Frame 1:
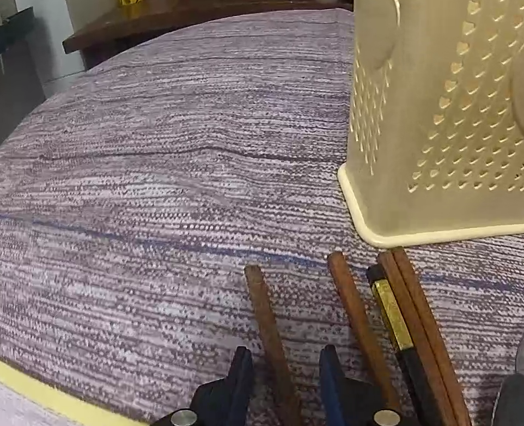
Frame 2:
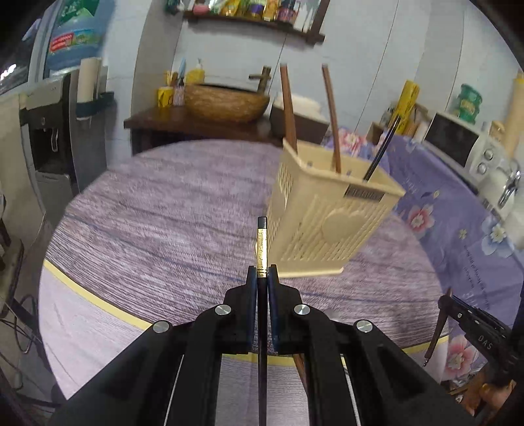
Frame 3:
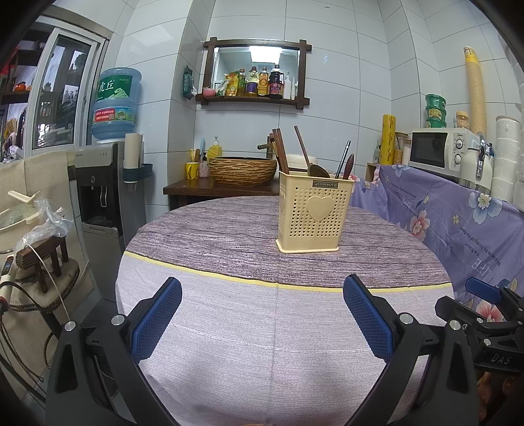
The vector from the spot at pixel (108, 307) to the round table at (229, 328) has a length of 1.234 m.
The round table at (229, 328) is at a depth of 0.209 m.
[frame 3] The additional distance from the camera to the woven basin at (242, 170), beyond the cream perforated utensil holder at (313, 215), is 0.579 m.
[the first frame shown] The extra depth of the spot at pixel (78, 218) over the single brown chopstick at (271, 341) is 0.058 m.
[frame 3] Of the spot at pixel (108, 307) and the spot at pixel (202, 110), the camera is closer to the spot at pixel (108, 307).
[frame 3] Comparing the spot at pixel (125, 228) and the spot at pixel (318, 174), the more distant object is the spot at pixel (125, 228).
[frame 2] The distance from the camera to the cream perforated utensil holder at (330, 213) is 0.187 m.
